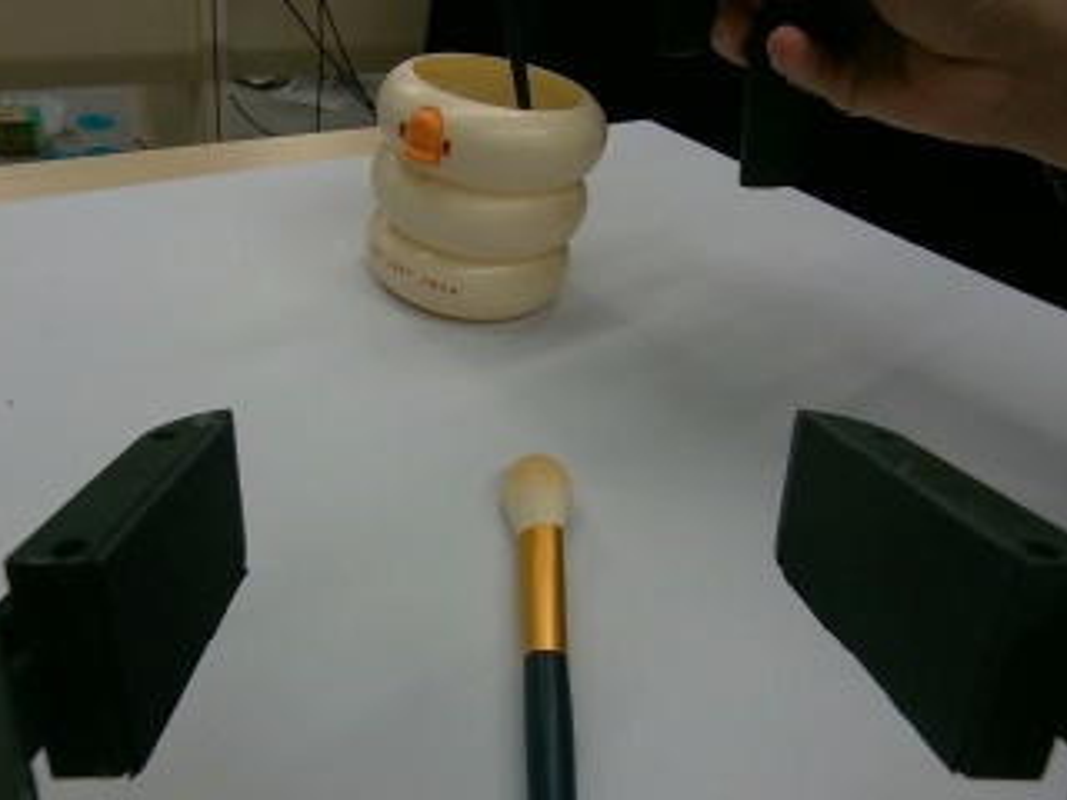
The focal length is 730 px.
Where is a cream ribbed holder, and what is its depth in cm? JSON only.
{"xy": [481, 168], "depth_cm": 29.2}
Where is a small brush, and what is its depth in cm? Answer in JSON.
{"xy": [538, 481], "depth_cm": 24.9}
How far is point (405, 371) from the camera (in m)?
0.310
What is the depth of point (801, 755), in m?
0.202
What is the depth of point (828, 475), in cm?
9.5
